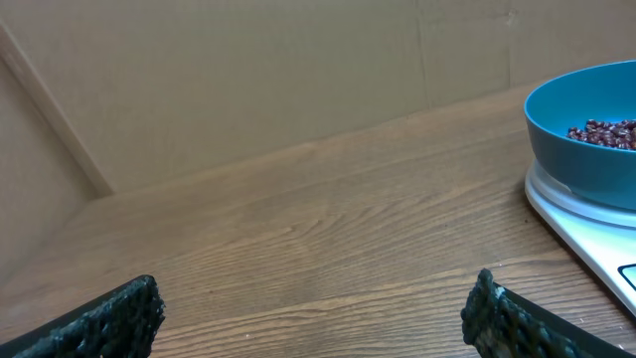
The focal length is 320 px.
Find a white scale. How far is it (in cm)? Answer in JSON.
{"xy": [594, 227], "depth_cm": 25.7}
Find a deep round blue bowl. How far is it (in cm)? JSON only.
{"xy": [590, 93], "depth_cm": 31.6}
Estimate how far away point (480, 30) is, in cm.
53.4
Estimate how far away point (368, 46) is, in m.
0.55
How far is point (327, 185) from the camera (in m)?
0.47
